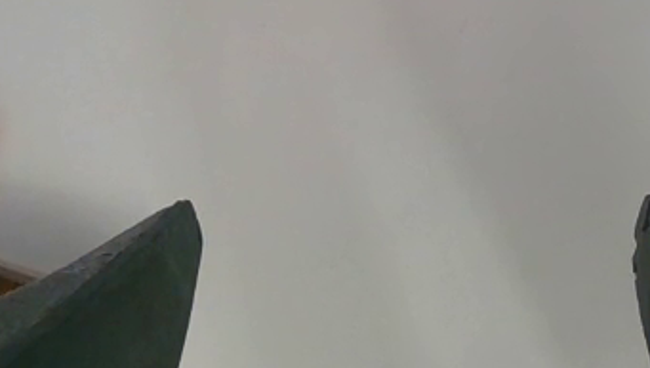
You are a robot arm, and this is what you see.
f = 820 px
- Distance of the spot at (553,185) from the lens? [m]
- 0.384 metres
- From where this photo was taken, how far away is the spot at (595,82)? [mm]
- 393 millimetres
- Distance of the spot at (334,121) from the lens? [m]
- 0.451 metres
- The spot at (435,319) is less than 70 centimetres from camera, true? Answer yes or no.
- yes
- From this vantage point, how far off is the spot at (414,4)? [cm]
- 45.7 centimetres
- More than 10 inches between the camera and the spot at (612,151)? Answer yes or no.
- yes
